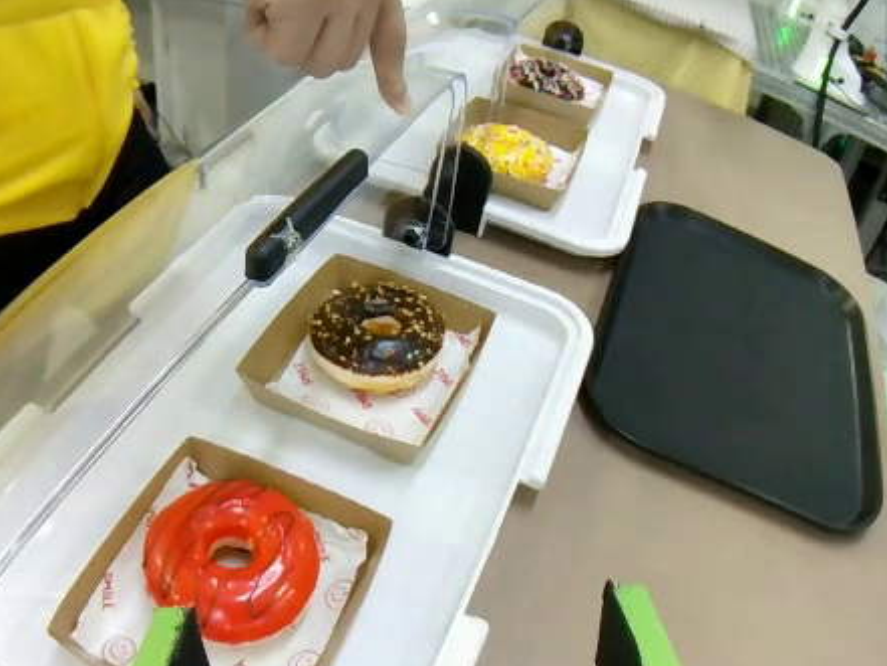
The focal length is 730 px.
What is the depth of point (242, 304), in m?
0.540
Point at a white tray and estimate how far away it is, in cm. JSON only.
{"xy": [594, 216], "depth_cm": 65.6}
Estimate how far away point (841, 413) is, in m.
0.524
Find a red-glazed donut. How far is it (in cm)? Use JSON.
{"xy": [246, 604], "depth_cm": 34.5}
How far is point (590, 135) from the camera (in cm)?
77.5
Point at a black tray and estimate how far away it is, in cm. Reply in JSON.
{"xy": [729, 371], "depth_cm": 54.0}
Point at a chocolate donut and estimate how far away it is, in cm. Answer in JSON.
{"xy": [375, 333], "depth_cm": 49.1}
